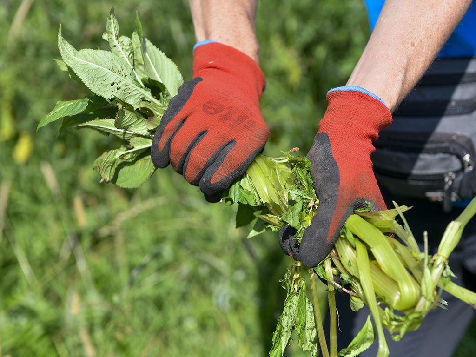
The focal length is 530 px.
Operator: What's the range from the camera to pixel column 446, row 280 in centimeters? A rough figure will do.
Robot: Around 51 cm.
Operator: What's the range from the camera to the glove cuff at column 228, row 64 in centimeters? A rough figure will do.
Robot: Around 63 cm.
Operator: What's the range from the camera to the red glove at column 340, row 170 in centimeters? A rough figure will do.
Robot: Around 53 cm.
Operator: What's the range from the camera to the green leaf at column 103, row 73 in centimeters? A rough figure will do.
Robot: Around 60 cm.
Operator: What's the range from the camera to the black tool pouch at column 453, row 131 in centimeters? A rough figure will do.
Robot: Around 65 cm.
Operator: What's the range from the camera to pixel column 211, row 116 in centimeters? A rough figure will do.
Robot: Around 57 cm.
Operator: Pixel column 245, row 141 — depth in centimeters? A rough figure will do.
Robot: Around 57 cm.
